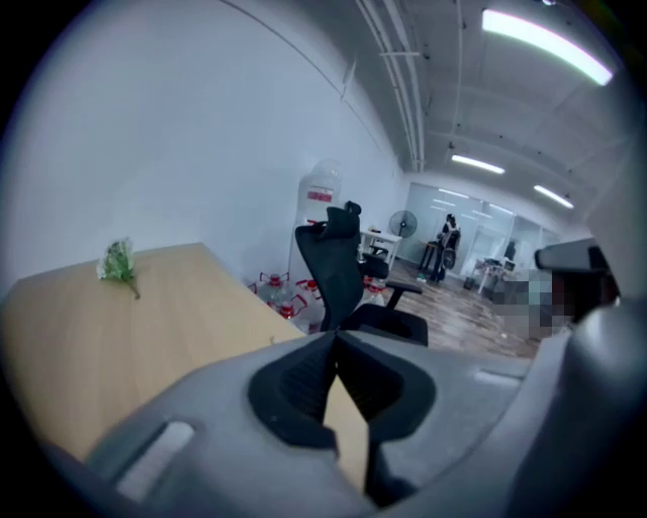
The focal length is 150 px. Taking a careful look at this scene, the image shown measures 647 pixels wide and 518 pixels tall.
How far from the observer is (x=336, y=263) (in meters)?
0.85

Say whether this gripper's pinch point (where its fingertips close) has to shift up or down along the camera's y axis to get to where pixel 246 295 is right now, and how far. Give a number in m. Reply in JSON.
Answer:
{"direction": "down", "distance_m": 0.052}

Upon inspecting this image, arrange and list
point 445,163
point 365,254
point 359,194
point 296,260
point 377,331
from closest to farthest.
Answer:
1. point 377,331
2. point 296,260
3. point 365,254
4. point 359,194
5. point 445,163

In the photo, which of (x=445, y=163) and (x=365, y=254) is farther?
(x=445, y=163)

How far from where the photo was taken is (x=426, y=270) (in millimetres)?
3744

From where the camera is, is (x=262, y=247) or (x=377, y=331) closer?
(x=377, y=331)

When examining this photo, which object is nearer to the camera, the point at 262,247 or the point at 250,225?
the point at 250,225

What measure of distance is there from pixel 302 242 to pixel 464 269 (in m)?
4.86

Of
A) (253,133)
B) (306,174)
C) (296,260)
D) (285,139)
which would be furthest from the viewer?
(296,260)

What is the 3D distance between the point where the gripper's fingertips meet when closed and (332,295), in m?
0.66

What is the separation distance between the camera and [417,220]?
408.8 cm

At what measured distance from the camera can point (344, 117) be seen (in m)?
1.21

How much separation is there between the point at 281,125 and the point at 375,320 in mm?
1378

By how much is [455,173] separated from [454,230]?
2.23 m

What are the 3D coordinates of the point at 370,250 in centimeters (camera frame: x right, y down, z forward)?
(58.6, -11.4, 219.0)

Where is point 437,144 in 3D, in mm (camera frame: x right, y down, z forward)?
(3053, -3268, 3230)

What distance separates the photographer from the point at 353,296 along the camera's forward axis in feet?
3.17

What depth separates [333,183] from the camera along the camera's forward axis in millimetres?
1064

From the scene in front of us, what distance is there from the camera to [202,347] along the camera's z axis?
21.0 cm

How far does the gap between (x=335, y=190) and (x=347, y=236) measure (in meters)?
0.41

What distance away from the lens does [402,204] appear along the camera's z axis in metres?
4.28

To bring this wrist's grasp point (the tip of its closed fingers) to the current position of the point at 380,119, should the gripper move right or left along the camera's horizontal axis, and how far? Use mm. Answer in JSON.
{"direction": "right", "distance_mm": 787}

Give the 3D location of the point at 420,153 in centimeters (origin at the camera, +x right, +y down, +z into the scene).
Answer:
(204.8, -240.4, 279.7)

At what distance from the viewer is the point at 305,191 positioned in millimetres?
1109

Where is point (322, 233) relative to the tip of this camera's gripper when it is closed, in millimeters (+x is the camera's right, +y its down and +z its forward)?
(-42, -170, 593)

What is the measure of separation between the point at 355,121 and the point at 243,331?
81.78 inches

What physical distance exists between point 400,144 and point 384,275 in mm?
3537
